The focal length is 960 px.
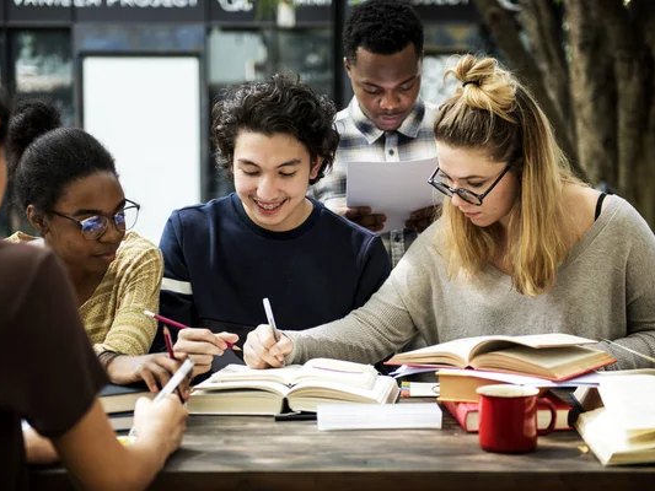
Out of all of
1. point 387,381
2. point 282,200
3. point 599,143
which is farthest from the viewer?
point 599,143

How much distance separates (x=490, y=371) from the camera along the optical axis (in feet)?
7.56

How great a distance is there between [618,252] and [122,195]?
4.78 ft

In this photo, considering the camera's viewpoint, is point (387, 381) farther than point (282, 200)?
No

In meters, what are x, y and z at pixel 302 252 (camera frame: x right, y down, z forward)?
(-0.08, 0.02, 3.07)

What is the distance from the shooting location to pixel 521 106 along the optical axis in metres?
2.79

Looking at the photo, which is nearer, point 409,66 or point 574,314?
point 574,314

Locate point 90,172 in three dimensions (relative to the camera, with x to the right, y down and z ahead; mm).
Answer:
(-687, -212, 2772)

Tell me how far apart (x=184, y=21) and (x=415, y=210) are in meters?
7.49

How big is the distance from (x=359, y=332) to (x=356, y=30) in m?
1.48

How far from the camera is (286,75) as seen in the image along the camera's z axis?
3194 millimetres

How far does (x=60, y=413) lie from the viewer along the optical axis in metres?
1.53

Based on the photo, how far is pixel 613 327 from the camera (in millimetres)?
2853

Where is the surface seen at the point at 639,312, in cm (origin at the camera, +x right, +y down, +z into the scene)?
(92, 20, 284)

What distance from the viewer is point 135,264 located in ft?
9.42

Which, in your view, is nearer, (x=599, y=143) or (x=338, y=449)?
(x=338, y=449)

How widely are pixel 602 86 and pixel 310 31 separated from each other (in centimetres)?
559

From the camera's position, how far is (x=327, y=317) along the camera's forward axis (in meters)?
3.04

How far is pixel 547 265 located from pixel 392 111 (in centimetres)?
123

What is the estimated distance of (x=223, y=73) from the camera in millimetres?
10402

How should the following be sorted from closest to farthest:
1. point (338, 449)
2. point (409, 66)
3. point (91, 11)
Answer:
point (338, 449) < point (409, 66) < point (91, 11)

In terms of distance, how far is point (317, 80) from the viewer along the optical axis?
34.9 feet

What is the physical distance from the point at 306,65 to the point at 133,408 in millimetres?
8740
